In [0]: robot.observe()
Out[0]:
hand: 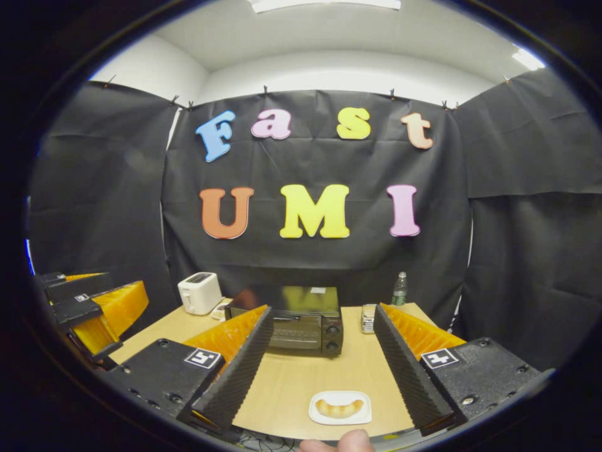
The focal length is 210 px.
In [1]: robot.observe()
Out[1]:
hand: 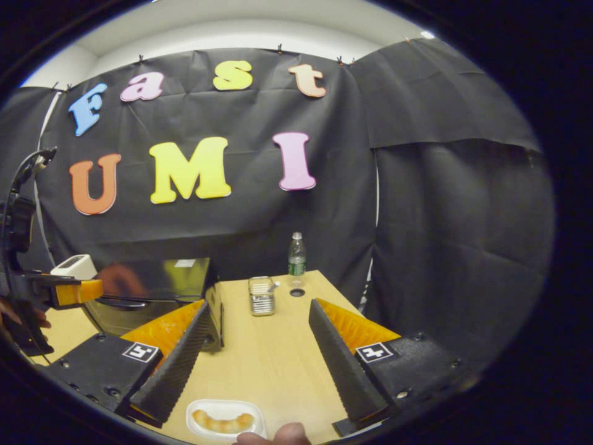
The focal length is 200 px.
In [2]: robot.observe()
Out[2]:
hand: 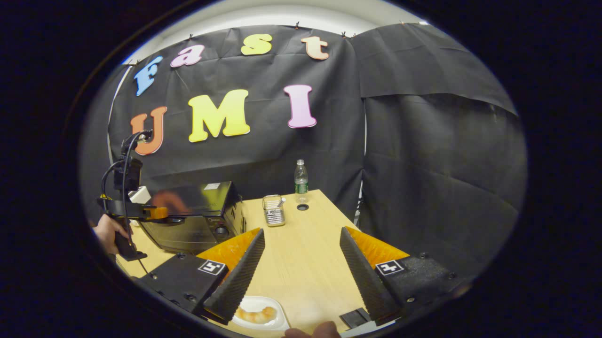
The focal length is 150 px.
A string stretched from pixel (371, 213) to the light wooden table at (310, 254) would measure 84 centimetres.
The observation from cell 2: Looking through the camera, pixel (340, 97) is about 89 centimetres away.
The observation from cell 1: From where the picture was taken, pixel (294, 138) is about 86 centimetres away.
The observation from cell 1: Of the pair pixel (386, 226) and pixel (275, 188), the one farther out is pixel (386, 226).
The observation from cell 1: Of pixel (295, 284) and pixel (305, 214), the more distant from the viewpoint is pixel (305, 214).
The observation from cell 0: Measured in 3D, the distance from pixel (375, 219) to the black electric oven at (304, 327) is 72 centimetres.
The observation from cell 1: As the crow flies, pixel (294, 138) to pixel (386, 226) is 70 centimetres.
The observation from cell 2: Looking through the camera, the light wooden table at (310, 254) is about 37 centimetres away.
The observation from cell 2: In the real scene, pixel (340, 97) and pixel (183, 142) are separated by 103 centimetres, point to point.
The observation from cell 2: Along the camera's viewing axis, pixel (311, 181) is 93 centimetres out.
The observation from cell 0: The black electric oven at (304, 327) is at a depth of 49 centimetres.
